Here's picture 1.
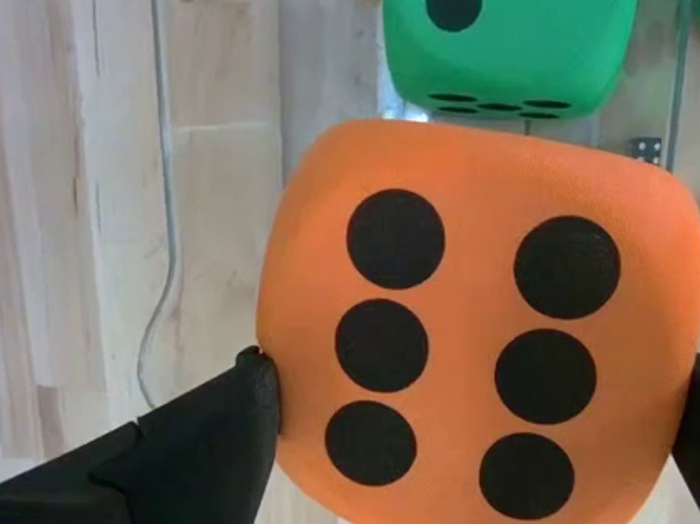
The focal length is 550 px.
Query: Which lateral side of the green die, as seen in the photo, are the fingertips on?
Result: Left
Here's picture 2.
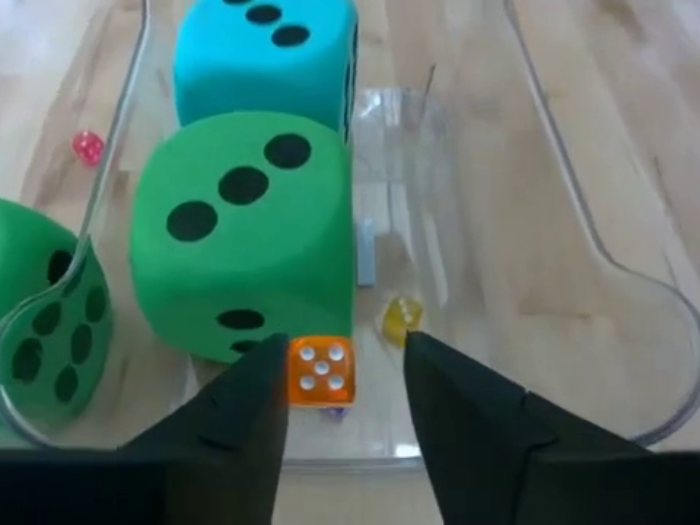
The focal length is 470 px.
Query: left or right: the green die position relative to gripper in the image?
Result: Left
